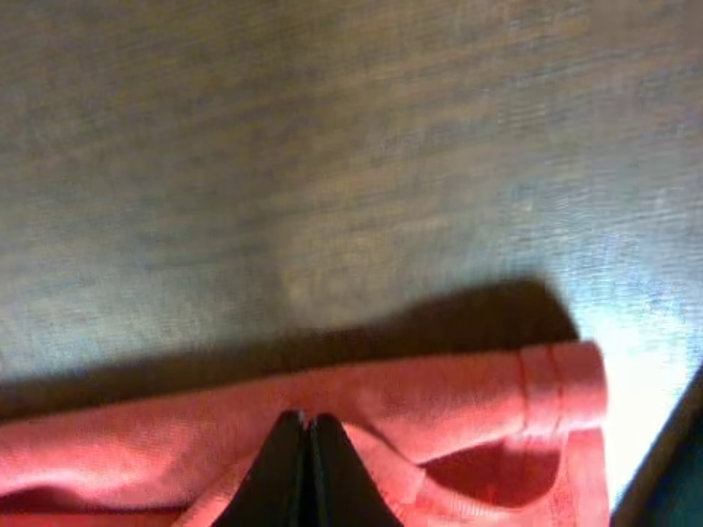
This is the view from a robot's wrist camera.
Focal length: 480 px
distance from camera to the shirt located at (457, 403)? 10.3 cm.
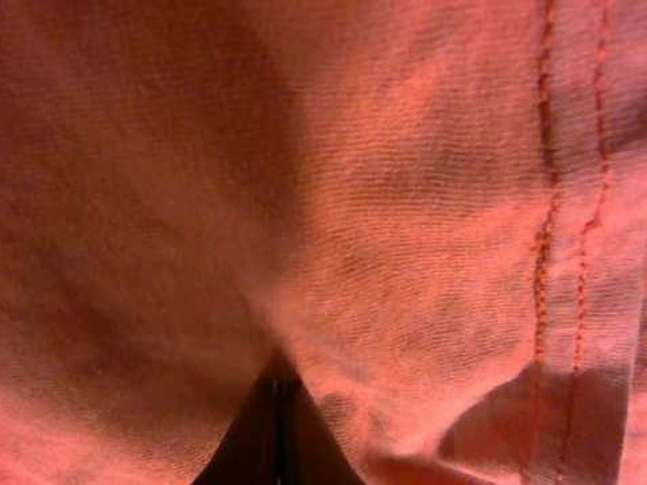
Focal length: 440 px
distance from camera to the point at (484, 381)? 9.1 cm.
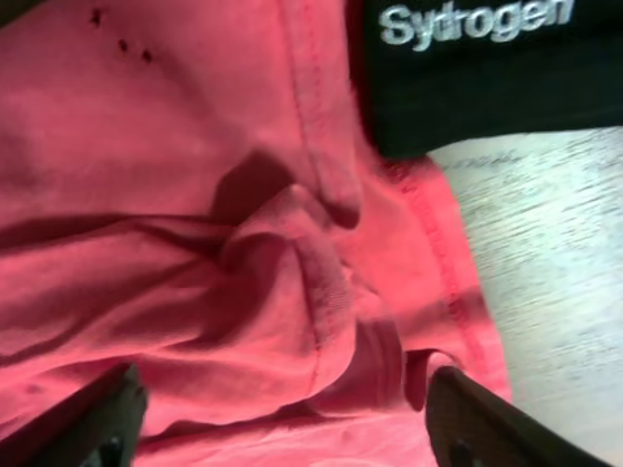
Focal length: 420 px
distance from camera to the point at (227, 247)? 13.9 cm.
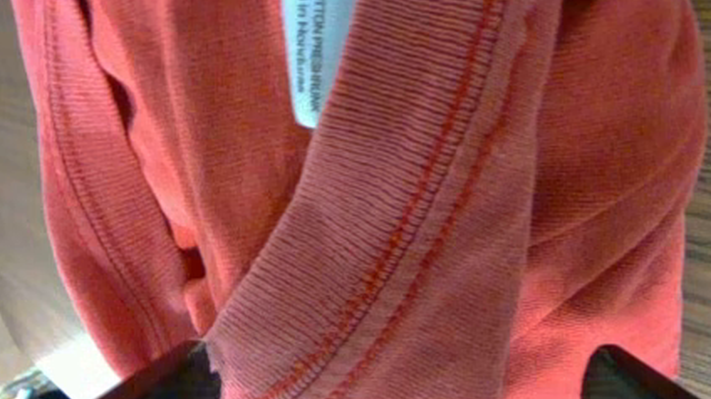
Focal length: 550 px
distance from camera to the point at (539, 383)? 11.9 cm.
